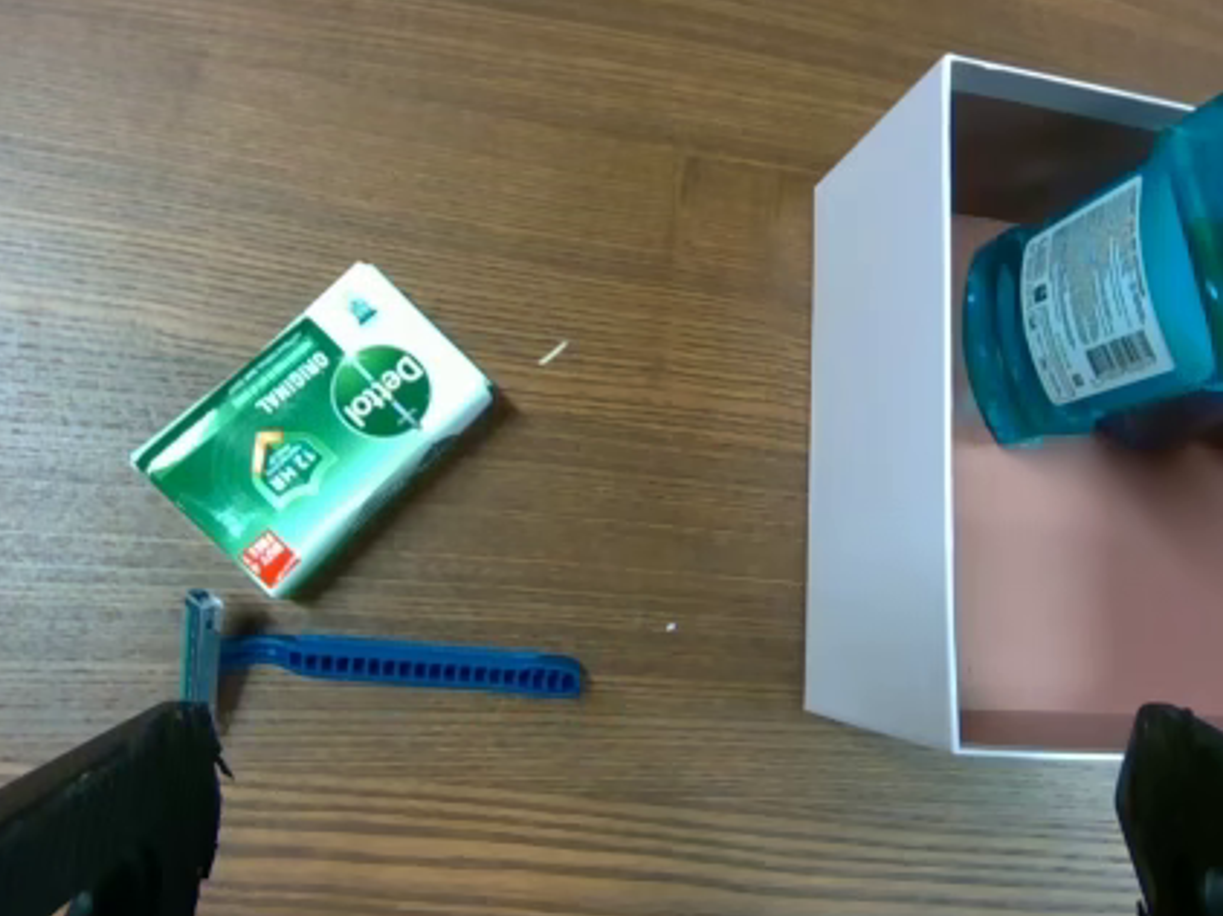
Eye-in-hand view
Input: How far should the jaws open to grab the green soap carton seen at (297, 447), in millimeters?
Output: Roughly 54 mm.
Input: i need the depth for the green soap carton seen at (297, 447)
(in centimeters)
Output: Roughly 26 cm.
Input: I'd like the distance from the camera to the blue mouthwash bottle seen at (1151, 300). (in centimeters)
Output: Roughly 26 cm.
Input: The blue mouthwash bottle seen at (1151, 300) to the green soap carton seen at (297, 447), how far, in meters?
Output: Roughly 0.24 m.
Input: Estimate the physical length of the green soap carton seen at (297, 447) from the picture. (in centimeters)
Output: Roughly 8 cm.
